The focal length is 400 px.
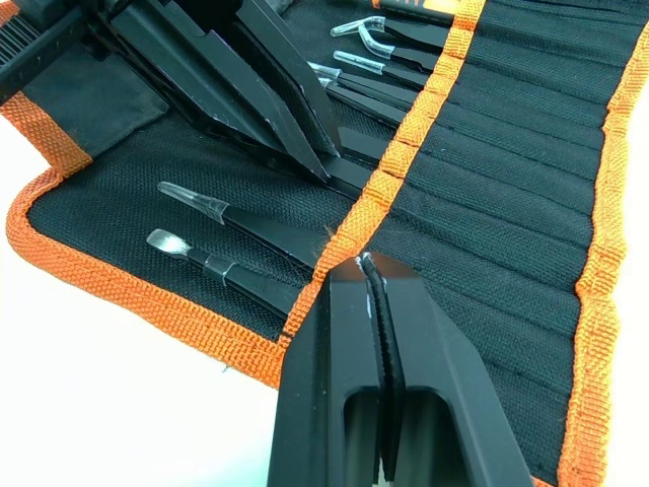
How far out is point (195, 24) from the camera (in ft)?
0.348

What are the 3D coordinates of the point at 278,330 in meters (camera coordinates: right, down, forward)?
(-0.012, 0.023, 0.103)

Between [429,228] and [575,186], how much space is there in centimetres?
5.1

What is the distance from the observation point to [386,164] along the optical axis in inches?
5.18

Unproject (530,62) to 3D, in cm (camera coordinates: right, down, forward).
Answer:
(8.3, -7.1, 15.7)

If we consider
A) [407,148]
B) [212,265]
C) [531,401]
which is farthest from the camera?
[407,148]

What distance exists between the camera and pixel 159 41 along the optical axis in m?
0.105

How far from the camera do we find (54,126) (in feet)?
0.414

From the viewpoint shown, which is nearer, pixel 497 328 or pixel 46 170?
pixel 497 328

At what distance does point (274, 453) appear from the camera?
52 millimetres

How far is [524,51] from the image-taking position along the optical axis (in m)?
0.160

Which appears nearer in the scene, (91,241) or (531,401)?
(531,401)

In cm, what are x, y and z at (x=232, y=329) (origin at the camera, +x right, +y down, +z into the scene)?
(-2.4, 2.3, 10.3)

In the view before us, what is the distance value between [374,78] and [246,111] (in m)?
0.070

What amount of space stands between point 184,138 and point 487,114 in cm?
10.9

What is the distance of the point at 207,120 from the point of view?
0.117 metres

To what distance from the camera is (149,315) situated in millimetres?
107

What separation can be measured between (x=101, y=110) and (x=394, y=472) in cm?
14.0

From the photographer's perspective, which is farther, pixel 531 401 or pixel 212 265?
pixel 212 265

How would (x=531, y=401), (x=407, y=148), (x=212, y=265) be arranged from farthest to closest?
(x=407, y=148) > (x=212, y=265) > (x=531, y=401)

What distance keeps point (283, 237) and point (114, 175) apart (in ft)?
0.211

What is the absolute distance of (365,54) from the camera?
171 mm

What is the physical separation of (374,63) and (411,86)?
0.018 metres
